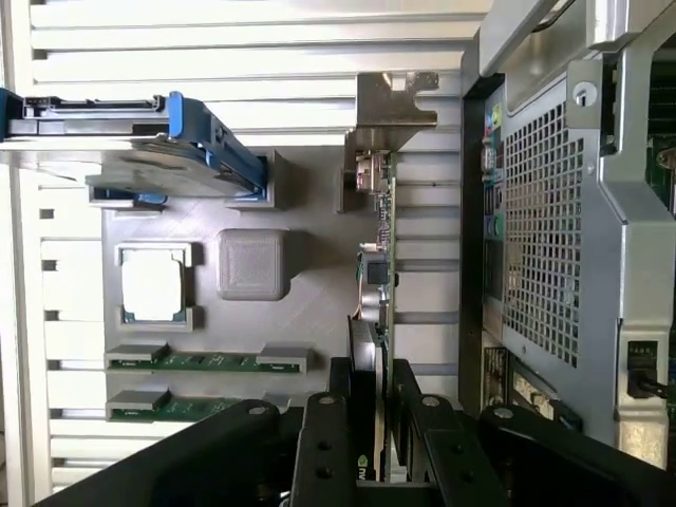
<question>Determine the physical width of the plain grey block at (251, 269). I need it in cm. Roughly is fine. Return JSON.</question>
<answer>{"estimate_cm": 3}</answer>
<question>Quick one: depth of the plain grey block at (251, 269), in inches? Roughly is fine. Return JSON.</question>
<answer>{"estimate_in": 7}</answer>
